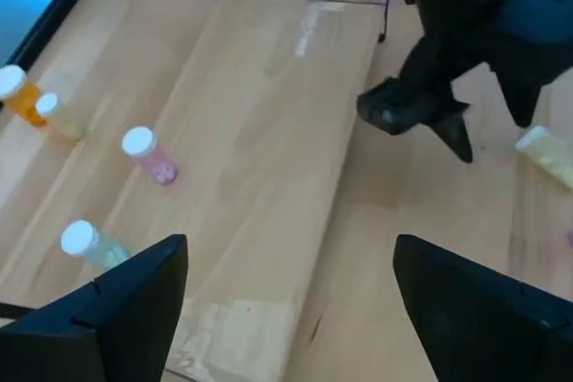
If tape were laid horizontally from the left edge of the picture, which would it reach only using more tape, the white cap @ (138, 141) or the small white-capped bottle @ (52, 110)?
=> The white cap.
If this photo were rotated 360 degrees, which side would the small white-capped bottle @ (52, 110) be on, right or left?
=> Left.
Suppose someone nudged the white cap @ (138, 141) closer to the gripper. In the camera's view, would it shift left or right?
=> Right.
